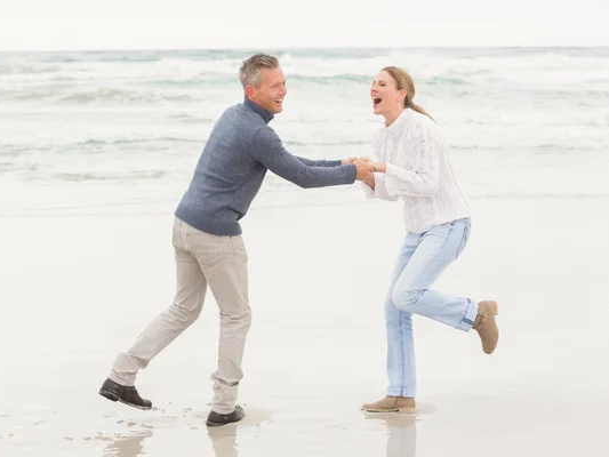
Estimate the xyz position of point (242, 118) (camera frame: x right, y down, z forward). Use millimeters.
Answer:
(-271, -484, 8140)

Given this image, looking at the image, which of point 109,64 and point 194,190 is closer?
point 194,190

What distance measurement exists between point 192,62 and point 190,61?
0.20m

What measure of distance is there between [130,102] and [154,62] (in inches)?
271

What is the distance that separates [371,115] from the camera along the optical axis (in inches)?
1462

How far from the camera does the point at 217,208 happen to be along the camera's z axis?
813cm

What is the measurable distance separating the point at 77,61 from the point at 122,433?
39225 mm

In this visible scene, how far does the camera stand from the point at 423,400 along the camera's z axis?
29.3ft

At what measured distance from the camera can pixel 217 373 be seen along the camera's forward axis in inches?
330

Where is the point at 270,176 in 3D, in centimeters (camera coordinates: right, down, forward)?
(-42, -64, 2277)

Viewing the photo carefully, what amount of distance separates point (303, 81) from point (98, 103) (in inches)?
261

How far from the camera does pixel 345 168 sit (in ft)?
27.5

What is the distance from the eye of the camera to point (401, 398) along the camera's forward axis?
8632mm

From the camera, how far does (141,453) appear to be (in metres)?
7.58

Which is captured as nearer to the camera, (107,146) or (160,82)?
(107,146)

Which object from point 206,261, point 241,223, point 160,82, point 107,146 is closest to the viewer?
point 206,261

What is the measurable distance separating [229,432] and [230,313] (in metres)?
0.59

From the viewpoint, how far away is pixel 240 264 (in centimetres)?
831

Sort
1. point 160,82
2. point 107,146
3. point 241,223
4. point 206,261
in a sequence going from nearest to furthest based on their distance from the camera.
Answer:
point 206,261 → point 241,223 → point 107,146 → point 160,82

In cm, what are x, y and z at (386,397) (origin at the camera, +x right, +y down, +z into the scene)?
(38, 79, 865)

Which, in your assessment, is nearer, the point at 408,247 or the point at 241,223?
the point at 408,247

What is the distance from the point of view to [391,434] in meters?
8.04

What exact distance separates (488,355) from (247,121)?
2690mm
